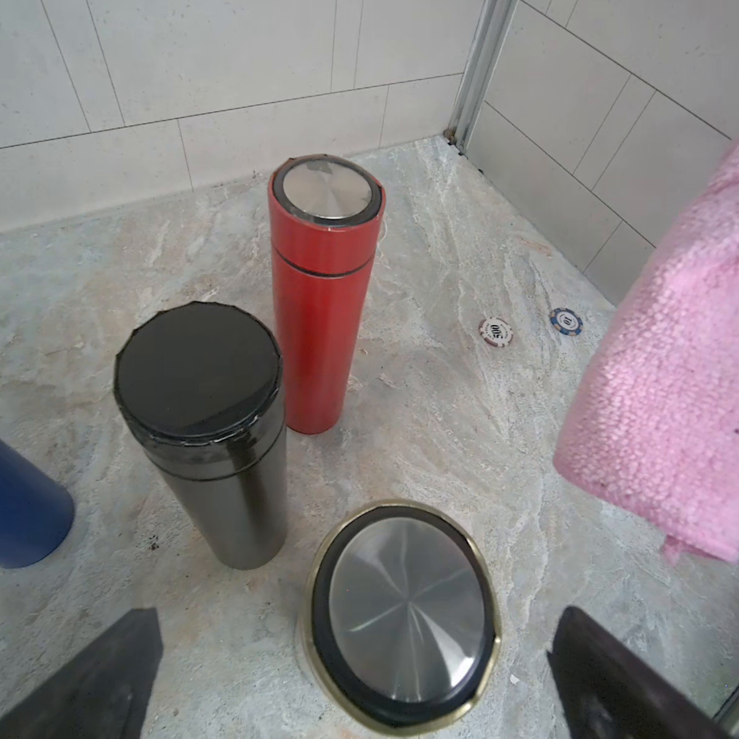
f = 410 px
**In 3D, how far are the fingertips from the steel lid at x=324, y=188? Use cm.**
Something like 19.7 cm.

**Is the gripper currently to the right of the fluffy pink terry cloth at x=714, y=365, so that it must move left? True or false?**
false

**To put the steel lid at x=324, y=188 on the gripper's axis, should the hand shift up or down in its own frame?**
It's up.

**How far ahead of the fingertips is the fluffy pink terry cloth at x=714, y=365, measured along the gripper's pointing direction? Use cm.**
6.5 cm ahead.

